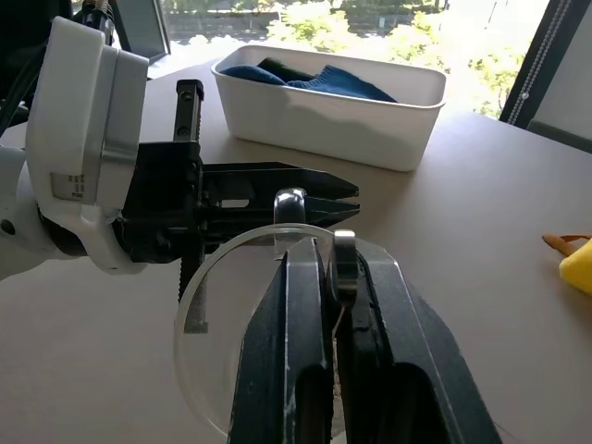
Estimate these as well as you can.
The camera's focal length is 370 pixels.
**Question:** So how far away from us is the point at column 520, row 272 in this picture? Use a full sentence.
**Answer:** Along the camera's viewing axis, the point at column 520, row 272 is 31.9 centimetres out.

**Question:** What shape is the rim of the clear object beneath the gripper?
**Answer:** The rim of the clear object is round.

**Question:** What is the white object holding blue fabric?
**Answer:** It is a white bin with rounded corners.

**Question:** The spot at column 342, row 254: more than 10 centimetres from the lens or not? Yes or no?
**Answer:** No

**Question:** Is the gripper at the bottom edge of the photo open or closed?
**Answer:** It looks closed or nearly closed, with its two dark fingers close together.

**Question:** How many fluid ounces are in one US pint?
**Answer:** There are 16 US fluid ounces in one US pint.

